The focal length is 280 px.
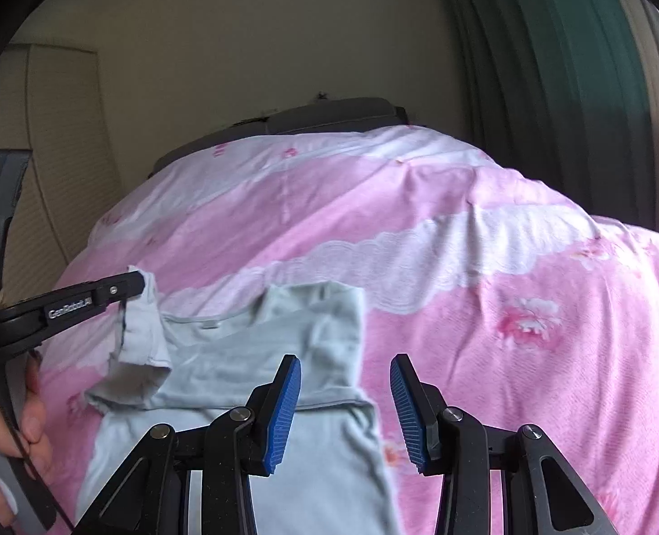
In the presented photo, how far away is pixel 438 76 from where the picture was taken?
5.681 ft

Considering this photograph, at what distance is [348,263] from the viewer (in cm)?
33.8

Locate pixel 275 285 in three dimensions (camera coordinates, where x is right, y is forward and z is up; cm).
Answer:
(-6.4, 32.2, -2.0)

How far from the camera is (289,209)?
0.469 m

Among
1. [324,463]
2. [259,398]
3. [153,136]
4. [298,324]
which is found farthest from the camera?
[153,136]

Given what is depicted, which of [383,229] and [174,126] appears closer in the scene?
[383,229]

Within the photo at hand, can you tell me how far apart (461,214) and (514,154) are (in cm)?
164.7

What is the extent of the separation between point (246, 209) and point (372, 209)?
0.796 ft

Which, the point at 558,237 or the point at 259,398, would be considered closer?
the point at 259,398

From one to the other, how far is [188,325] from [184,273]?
137 mm

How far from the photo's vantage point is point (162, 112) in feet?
5.383

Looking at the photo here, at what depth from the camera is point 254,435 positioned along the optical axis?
0.066 m

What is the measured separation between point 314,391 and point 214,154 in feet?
2.432

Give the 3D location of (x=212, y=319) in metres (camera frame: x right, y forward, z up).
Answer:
(-0.147, 0.322, -0.062)

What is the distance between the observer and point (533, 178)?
1.309 m

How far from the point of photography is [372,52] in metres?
1.634

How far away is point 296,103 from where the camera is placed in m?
1.787

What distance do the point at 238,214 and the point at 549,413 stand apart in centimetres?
54.9

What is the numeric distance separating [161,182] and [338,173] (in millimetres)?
584

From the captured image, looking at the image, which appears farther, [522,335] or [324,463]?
[522,335]

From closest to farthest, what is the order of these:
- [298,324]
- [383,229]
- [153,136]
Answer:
[298,324] → [383,229] → [153,136]

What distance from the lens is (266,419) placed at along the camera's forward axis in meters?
0.070

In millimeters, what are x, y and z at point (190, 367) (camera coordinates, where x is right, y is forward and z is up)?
(-156, 267, -108)
